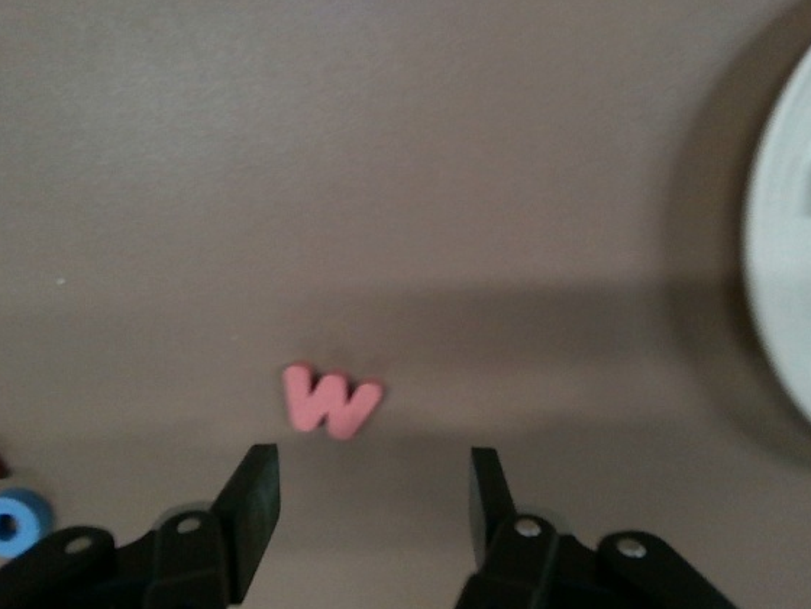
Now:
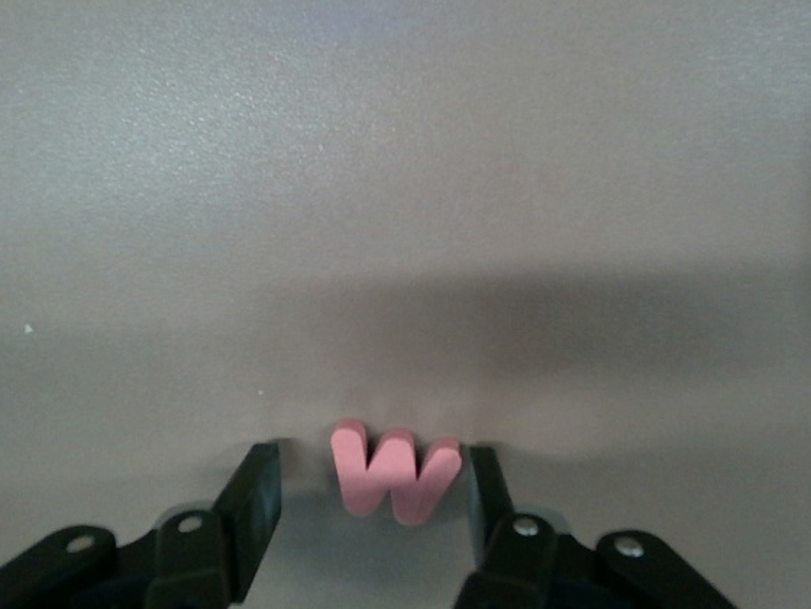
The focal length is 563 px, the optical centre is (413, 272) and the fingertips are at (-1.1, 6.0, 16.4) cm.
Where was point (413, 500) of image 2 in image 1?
[343, 421]
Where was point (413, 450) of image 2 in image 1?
[346, 384]
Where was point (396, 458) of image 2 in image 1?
[332, 389]
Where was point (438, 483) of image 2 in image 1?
[362, 409]
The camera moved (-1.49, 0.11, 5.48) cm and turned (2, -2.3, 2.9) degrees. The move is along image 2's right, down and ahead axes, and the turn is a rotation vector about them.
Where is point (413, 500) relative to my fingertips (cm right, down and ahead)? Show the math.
Match in image 1: (343, 421)
Lens distortion: small
Corrected for the turn = (343, 421) rotated by (-2, 2.3, -2.9) degrees = (373, 444)
Parallax in y = 444 - 500 = -56 px
Pixels from centre = 444 - 272 = 172 px
Depth = (focal length · move down - pixels from centre · move ahead) / parallax = (563 · 0.11 - 172 · 5.48) / (-56) = (61.93 - 942.56) / (-56) = -880.63 / (-56) = 15.7 cm
Right of the camera = (x - centre x) · depth / focal length = (413 - 413) · 15.7 / 563 = 0.0 cm
Down from the camera = (y - centre y) · depth / focal length = (500 - 272) · 15.7 / 563 = 6.4 cm
From the fingertips = (right, down, depth) - fingertips = (0.0, 6.4, 15.7) - (-1.1, 6.0, 16.4) = (1.1, 0.4, -0.7) cm
Is that point where the fingertips would close? yes
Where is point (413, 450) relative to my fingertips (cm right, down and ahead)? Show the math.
Match in image 1: (346, 384)
Lens distortion: small
Corrected for the turn = (346, 384) rotated by (-2, 2.3, -2.9) degrees = (375, 407)
Parallax in y = 407 - 450 = -43 px
Pixels from centre = 407 - 272 = 135 px
Depth = (focal length · move down - pixels from centre · move ahead) / parallax = (563 · 0.11 - 135 · 5.48) / (-43) = (61.93 - 739.8) / (-43) = -677.87 / (-43) = 15.8 cm
Right of the camera = (x - centre x) · depth / focal length = (413 - 413) · 15.8 / 563 = 0.0 cm
Down from the camera = (y - centre y) · depth / focal length = (450 - 272) · 15.8 / 563 = 5.0 cm
From the fingertips = (right, down, depth) - fingertips = (0.0, 5.0, 15.8) - (-1.1, 6.0, 16.4) = (1.1, -1.0, -0.6) cm
Is that point where the fingertips would close? maybe
